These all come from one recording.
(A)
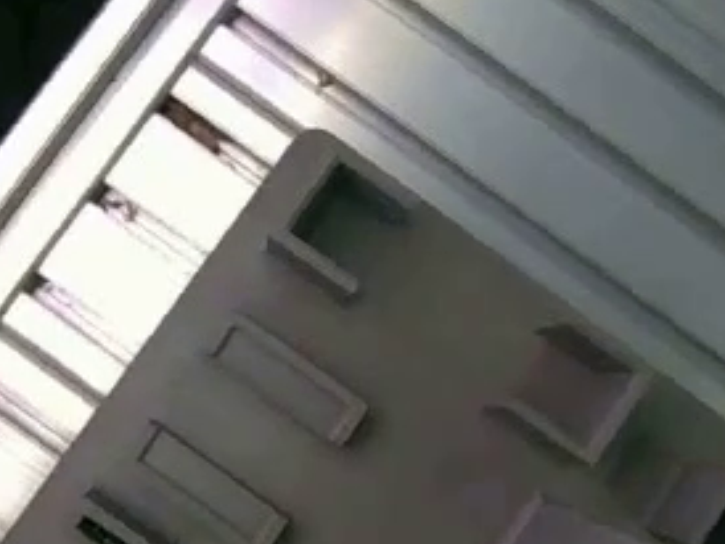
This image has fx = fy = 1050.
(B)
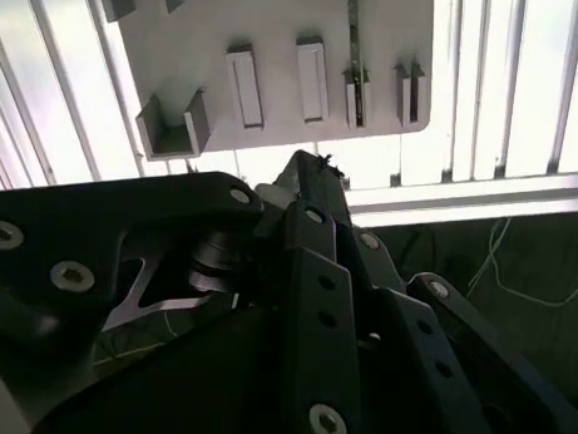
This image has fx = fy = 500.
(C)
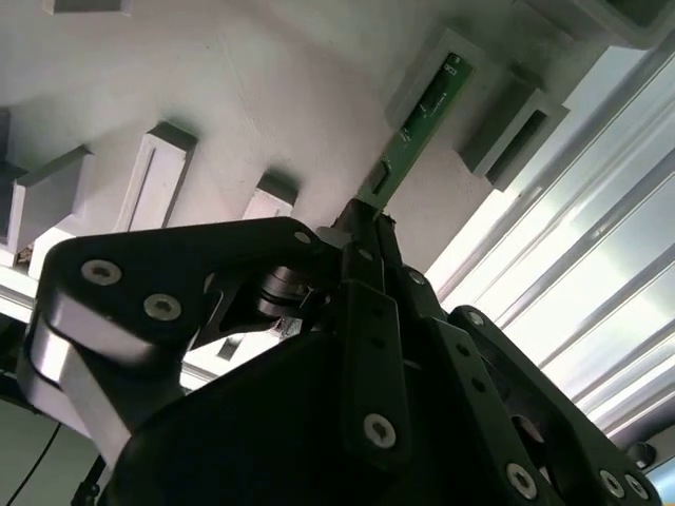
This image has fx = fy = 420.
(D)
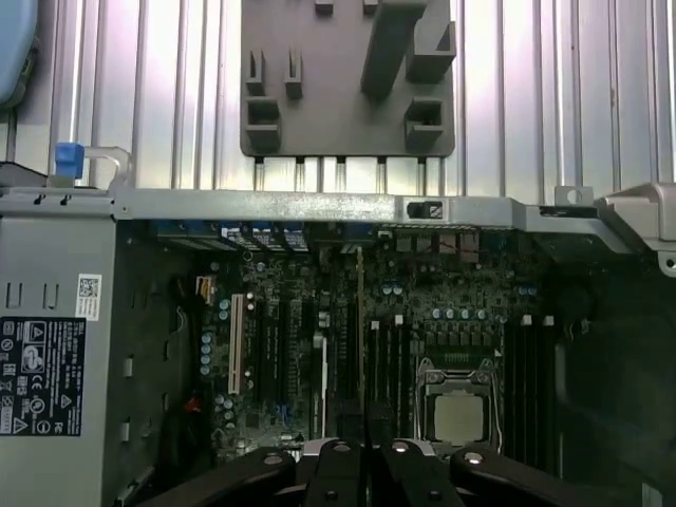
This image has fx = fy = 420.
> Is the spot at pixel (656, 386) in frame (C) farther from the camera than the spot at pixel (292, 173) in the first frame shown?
Nope.
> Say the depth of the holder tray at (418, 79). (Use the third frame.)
0.139 metres.
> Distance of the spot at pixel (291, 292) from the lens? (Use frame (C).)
0.110 metres.
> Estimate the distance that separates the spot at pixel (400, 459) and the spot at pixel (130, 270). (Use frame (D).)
0.207 metres.
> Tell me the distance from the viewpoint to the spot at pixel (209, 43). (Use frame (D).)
0.413 metres.
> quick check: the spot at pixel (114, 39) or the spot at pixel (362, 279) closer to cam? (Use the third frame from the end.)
The spot at pixel (362, 279).
